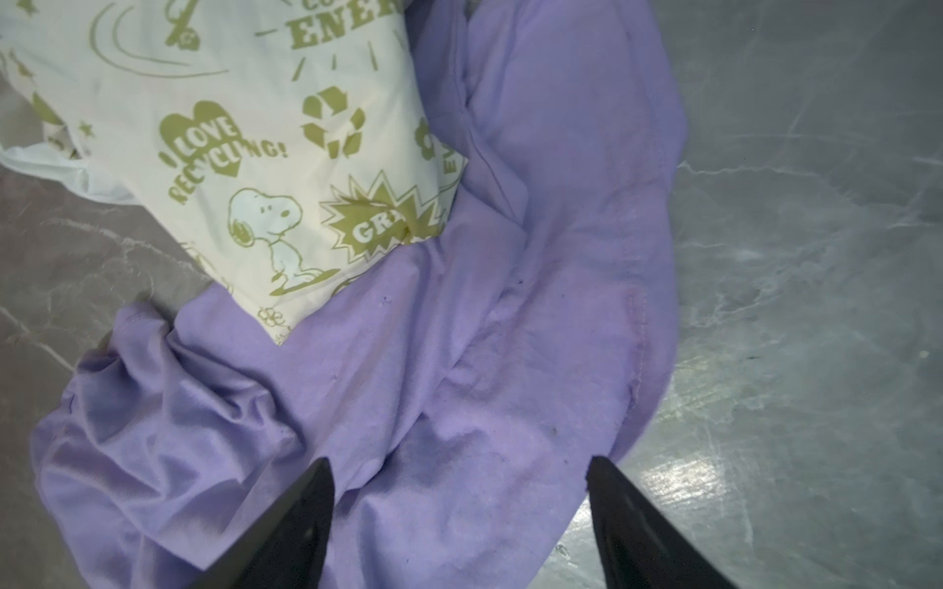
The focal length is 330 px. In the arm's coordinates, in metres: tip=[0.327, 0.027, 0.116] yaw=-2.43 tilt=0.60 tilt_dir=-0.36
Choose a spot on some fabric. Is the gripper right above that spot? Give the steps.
Fabric: pixel (250, 115)
Going straight down, the gripper lands at: (510, 389)
Error right in the picture ≈ -0.102 m
Error up in the picture ≈ 0.125 m
Picture right, in the arm's axes = (cos(yaw), sin(yaw)) = (cos(-2.43), sin(-2.43)) = (-0.757, -0.653)
Picture up, in the arm's axes = (-sin(yaw), cos(yaw)) = (0.653, -0.757)
Move = error right · picture right + error up · picture up = -0.102 · (-0.757, -0.653) + 0.125 · (0.653, -0.757) = (0.159, -0.028) m
Goal = tip + move = (0.327, 0.027) + (0.159, -0.028) = (0.486, -0.001) m
Length of the move = √(0.159² + (-0.028)²) = 0.161 m
Lined up (within 0.02 m)? 0.161 ≥ 0.02, so no
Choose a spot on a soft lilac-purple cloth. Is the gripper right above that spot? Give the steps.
Soft lilac-purple cloth: pixel (483, 366)
Going straight down, the gripper lands at: (510, 389)
Error right in the picture ≈ -0.018 m
Error up in the picture ≈ 0.010 m
Picture right, in the arm's axes = (cos(yaw), sin(yaw)) = (cos(-2.43), sin(-2.43)) = (-0.757, -0.653)
Picture up, in the arm's axes = (-sin(yaw), cos(yaw)) = (0.653, -0.757)
Move = error right · picture right + error up · picture up = -0.018 · (-0.757, -0.653) + 0.010 · (0.653, -0.757) = (0.020, 0.004) m
Goal = tip + move = (0.327, 0.027) + (0.020, 0.004) = (0.347, 0.031) m
Length of the move = √(0.020² + 0.004²) = 0.02040 m
Lined up (within 0.02 m)? 0.02040 ≥ 0.02, so no
